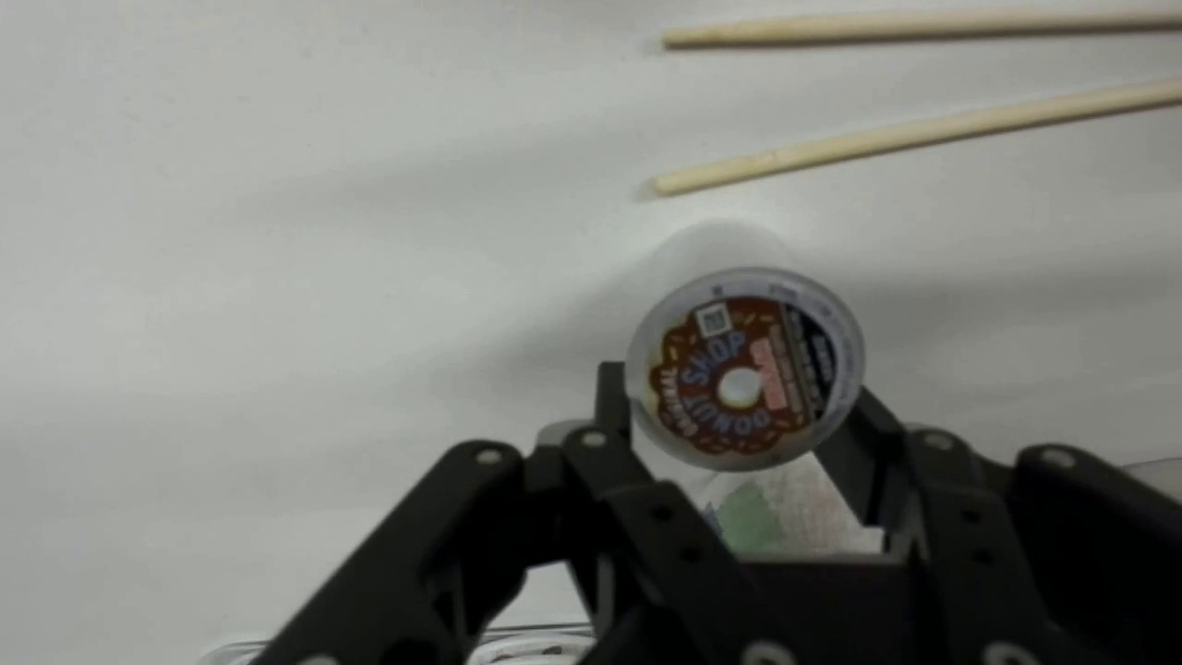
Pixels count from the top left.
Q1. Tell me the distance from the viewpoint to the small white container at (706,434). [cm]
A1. 14.5 cm or so.

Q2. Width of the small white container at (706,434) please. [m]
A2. 0.046 m or so.

